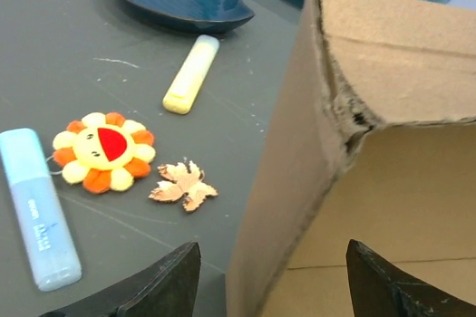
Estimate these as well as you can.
### Someone who gets it right says the yellow marker located at (179,98) is on which side of the gripper in the camera view, left or right?
Left.

### In a horizontally mirrored copy of this shot, the blue marker located at (56,267) sits on which side of the yellow marker located at (179,98), right or left?
Right.

### Would a gripper entering from the left border of the photo reach the plain brown cardboard die-cut box located at (398,118) sooner than one entering from the right border?
No.

### With x growing to the right, is centre_x minus the blue marker located at (56,267)'s x greater than zero?
Yes.

